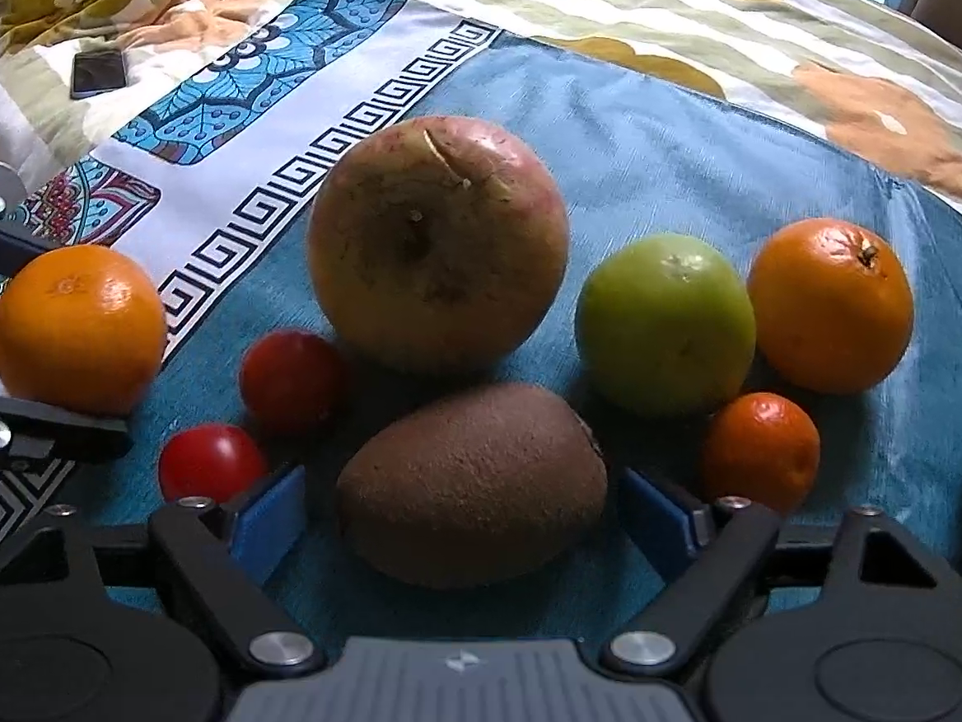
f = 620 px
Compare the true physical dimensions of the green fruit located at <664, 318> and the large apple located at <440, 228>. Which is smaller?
The green fruit.
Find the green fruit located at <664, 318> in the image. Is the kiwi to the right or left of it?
Left.
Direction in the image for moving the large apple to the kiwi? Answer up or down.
Down.
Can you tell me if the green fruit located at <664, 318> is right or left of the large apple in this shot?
Right.
